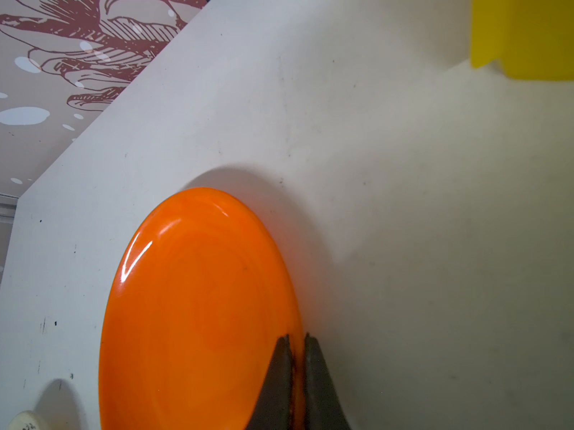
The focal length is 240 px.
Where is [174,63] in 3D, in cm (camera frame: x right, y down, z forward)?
(-9.9, -12.5, 21.6)

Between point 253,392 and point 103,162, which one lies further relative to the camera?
point 103,162

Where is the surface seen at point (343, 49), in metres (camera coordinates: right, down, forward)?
(0.029, -0.077, 0.119)

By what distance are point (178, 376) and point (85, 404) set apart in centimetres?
12.6

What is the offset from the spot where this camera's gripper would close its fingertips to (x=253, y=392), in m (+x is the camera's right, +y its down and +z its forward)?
(-0.020, 0.025, 0.015)

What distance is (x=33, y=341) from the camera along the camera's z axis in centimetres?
28.3

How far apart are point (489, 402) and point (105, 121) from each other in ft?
1.229

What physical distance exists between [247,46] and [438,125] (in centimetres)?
13.4

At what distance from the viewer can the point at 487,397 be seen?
0.070 meters

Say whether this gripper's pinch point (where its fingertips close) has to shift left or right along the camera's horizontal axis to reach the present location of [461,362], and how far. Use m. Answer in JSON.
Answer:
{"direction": "right", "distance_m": 0.050}

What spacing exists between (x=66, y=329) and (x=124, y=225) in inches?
4.71

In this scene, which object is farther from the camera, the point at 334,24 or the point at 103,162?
the point at 103,162

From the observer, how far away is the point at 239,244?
124 millimetres

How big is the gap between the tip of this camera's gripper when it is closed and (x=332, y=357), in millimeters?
14

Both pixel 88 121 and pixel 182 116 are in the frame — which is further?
pixel 88 121

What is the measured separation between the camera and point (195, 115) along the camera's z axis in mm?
183

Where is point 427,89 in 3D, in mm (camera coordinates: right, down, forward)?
(56, -47, 93)

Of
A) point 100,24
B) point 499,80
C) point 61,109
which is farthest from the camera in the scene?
point 61,109

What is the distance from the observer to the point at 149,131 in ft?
0.719

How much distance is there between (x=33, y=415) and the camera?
217 mm

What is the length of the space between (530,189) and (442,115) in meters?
0.036

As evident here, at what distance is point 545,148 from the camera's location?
71 millimetres

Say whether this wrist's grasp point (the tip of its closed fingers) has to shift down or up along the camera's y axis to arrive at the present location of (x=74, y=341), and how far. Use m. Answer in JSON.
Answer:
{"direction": "down", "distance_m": 0.056}

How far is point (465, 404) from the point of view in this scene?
0.072 metres

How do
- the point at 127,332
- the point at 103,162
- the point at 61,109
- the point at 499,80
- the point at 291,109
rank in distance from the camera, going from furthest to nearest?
1. the point at 61,109
2. the point at 103,162
3. the point at 127,332
4. the point at 291,109
5. the point at 499,80

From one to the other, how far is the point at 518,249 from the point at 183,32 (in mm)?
272

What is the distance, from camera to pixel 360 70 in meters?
0.112
